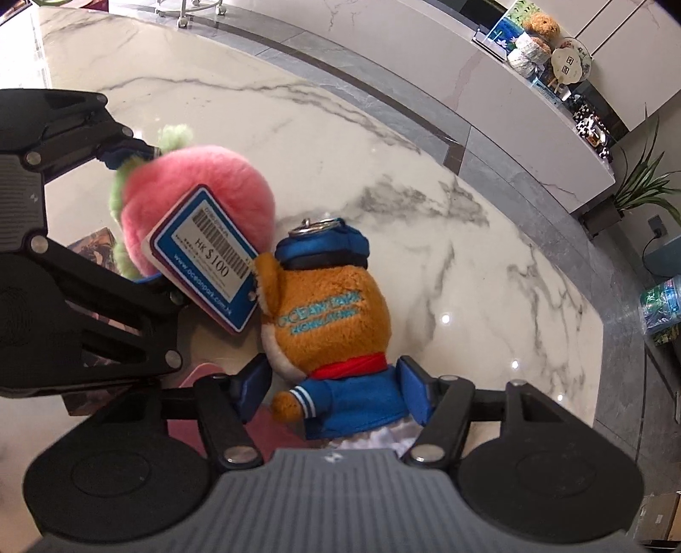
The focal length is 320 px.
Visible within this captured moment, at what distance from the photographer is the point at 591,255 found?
1111mm

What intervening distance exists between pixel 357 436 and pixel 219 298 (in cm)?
8.2

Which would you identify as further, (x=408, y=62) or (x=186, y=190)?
(x=408, y=62)

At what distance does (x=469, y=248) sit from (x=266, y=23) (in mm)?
1334

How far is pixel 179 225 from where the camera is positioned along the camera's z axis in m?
0.114

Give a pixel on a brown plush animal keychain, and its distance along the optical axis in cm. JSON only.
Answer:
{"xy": [328, 315], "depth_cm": 13.1}

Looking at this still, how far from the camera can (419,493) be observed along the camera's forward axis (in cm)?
4.4

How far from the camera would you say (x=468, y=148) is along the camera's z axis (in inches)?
39.72

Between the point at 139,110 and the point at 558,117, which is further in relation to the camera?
the point at 558,117

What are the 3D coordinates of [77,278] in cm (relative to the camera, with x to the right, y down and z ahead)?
(-8.7, -0.3, 8.1)

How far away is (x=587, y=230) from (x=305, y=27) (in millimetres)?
1561

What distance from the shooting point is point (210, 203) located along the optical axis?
0.125 metres

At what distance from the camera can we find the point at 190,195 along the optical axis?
116 millimetres

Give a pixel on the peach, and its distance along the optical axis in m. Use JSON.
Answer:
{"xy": [225, 176], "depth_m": 0.133}

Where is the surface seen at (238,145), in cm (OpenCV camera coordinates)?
(-7.1, -10.4, 21.2)

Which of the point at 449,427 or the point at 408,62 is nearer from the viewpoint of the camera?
the point at 449,427

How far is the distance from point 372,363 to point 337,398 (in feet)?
0.071

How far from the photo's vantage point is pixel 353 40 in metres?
0.980

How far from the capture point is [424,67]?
96.6 centimetres
